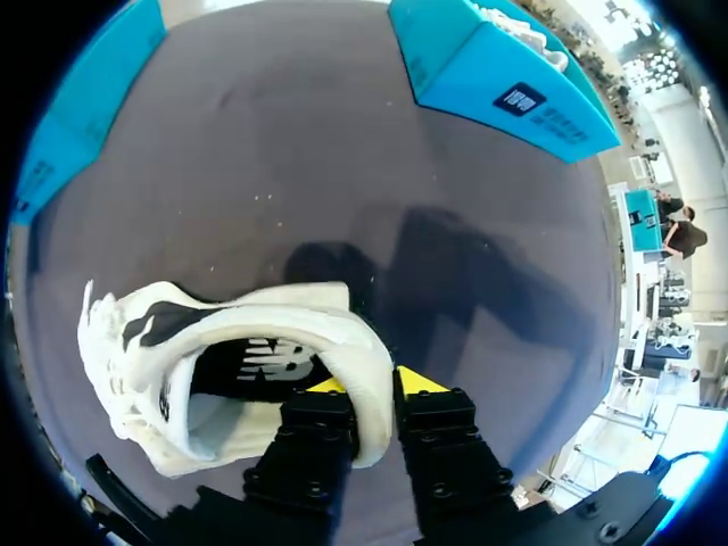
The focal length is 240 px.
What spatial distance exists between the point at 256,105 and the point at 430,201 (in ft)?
0.676

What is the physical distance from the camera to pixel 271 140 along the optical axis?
17.6cm

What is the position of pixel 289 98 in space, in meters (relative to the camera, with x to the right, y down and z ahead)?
(-0.092, -0.183, 0.179)

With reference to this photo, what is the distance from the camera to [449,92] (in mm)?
195

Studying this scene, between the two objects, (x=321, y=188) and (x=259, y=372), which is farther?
(x=321, y=188)

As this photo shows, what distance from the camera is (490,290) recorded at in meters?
0.243

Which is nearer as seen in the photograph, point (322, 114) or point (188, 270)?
point (188, 270)

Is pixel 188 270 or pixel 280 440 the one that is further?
pixel 188 270

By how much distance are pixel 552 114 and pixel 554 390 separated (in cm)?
42.5

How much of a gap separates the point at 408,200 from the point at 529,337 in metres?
0.232

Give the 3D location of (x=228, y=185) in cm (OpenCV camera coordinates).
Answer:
(-13.1, -8.0, 16.5)

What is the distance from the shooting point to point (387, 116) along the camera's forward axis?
21.0 cm

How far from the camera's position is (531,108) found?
196 mm

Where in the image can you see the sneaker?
(217, 364)

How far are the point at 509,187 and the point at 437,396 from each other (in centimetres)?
27.8

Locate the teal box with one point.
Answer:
[501, 80]

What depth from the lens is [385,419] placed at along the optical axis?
85 mm

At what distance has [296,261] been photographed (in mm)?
184

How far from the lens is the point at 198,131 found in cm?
15.1
